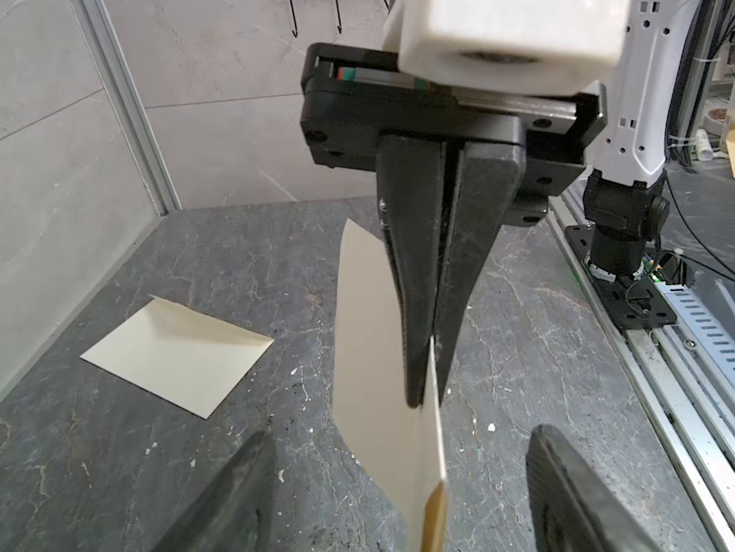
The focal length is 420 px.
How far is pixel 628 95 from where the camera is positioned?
38.8cm

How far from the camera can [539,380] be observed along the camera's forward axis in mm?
444

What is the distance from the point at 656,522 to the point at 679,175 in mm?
609

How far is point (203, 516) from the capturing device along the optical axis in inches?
3.05

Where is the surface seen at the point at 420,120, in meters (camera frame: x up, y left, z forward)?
(0.044, -0.016, 0.120)

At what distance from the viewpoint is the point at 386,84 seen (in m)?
0.123

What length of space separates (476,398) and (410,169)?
0.368m

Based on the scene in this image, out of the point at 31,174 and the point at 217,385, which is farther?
the point at 31,174

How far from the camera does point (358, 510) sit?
0.381 meters

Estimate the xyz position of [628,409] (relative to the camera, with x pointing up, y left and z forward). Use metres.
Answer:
(-0.120, -0.257, 0.405)

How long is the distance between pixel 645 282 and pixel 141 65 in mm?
873

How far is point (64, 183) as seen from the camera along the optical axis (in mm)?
654

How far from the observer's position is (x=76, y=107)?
0.671 meters

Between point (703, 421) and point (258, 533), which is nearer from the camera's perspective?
point (258, 533)

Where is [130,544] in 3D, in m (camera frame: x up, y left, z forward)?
(-0.205, 0.194, 0.393)

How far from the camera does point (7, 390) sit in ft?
1.791

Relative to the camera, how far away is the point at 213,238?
74.7 centimetres

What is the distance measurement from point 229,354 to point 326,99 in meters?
0.460

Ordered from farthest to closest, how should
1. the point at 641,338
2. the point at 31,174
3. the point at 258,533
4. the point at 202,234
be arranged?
the point at 202,234
the point at 31,174
the point at 641,338
the point at 258,533

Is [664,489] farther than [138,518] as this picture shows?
No

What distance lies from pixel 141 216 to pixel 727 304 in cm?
93.7

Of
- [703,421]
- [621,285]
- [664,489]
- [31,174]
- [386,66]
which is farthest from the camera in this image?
[31,174]

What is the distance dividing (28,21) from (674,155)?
3.583ft
